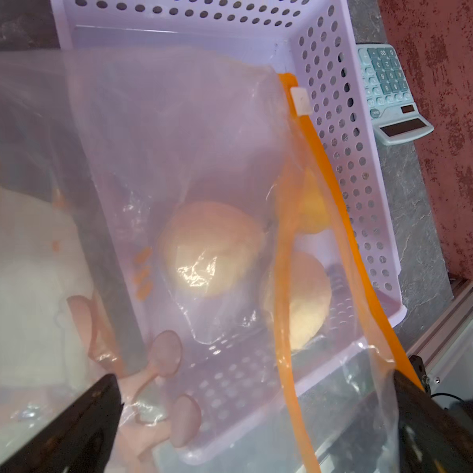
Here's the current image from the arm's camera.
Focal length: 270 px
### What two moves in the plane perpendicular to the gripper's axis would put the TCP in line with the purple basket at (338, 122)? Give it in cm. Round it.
10 to the right and 6 up

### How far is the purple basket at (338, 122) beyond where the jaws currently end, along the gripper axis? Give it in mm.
265

